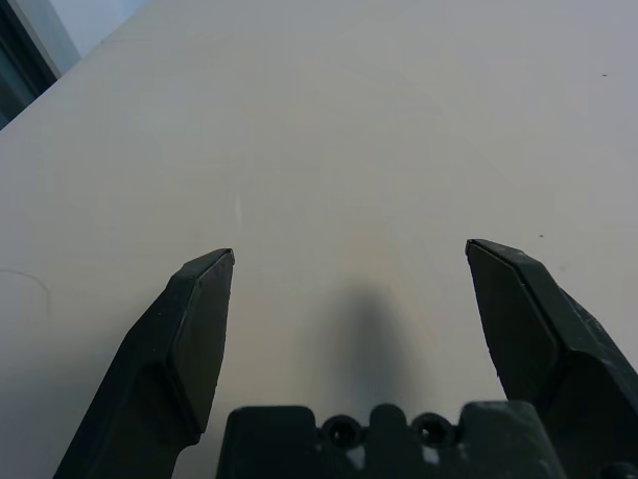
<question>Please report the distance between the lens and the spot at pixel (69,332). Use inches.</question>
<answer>approx. 6.5 in</answer>
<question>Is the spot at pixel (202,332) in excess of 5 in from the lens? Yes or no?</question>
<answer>no</answer>
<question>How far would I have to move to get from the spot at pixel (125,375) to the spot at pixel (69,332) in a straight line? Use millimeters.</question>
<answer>approx. 112 mm</answer>
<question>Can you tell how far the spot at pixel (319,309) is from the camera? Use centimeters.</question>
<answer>approx. 16.3 cm</answer>
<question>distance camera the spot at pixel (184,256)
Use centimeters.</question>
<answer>approx. 18.8 cm</answer>
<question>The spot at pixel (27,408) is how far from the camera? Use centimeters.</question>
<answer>approx. 14.5 cm</answer>
